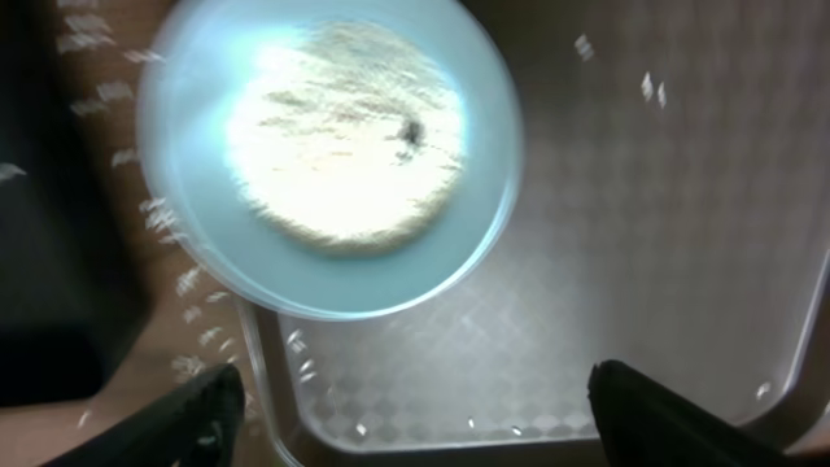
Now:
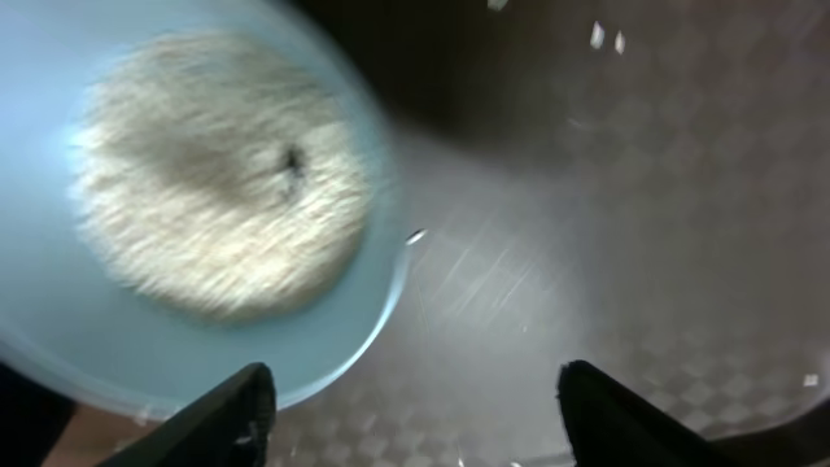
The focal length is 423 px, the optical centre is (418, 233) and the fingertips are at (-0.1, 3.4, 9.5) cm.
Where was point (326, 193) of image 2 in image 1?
[432, 163]
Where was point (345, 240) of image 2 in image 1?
[436, 202]
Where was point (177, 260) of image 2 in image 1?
[301, 193]
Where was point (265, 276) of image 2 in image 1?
[368, 219]
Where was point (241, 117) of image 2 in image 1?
[381, 92]
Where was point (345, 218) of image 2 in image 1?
[442, 185]
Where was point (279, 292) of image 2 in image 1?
[375, 233]
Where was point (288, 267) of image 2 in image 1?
[388, 215]
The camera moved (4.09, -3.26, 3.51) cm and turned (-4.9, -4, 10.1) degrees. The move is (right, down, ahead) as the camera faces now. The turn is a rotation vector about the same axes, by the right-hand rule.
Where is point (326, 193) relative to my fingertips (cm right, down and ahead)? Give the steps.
Match in image 1: (432, 163)
Lens distortion: small
Without the rotation = (432, 163) rotated by (4.9, 4, -10.1) degrees = (446, 121)
Disparity in x = 446 − 326 = 120 px
Pixels from centre = 446 − 418 = 28 px
Depth = (focal length × move right − pixels from centre × move ahead) / disparity = (423 × 4.09 − 28 × 3.51) / 120 = (1730.07 − 98.28) / 120 = 1631.79 / 120 = 13.6 cm
Right of the camera = (x − centre x) × depth / focal length = (326 − 418) × 13.6 / 423 = -3.0 cm
Down from the camera = (y − centre y) × depth / focal length = (193 − 233) × 13.6 / 423 = -1.3 cm
From the fingertips = (right, down, depth) − fingertips = (-3.0, -1.3, 13.6) − (-0.1, 3.4, 9.5) = (-2.9, -4.7, 4.1) cm
Between the fingers? no
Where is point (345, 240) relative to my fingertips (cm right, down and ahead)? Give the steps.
Match in image 1: (436, 202)
Lens distortion: small
Without the rotation = (436, 202) rotated by (4.9, 4, -10.1) degrees = (457, 160)
Disparity in x = 457 − 345 = 112 px
Pixels from centre = 457 − 418 = 39 px
Depth = (focal length × move right − pixels from centre × move ahead) / disparity = (423 × 4.09 − 39 × 3.51) / 112 = (1730.07 − 136.89) / 112 = 1593.18 / 112 = 14.2 cm
Right of the camera = (x − centre x) × depth / focal length = (345 − 418) × 14.2 / 423 = -2.5 cm
Down from the camera = (y − centre y) × depth / focal length = (240 − 233) × 14.2 / 423 = 0.2 cm
From the fingertips = (right, down, depth) − fingertips = (-2.5, 0.2, 14.2) − (-0.1, 3.4, 9.5) = (-2.4, -3.2, 4.7) cm
Between the fingers? no
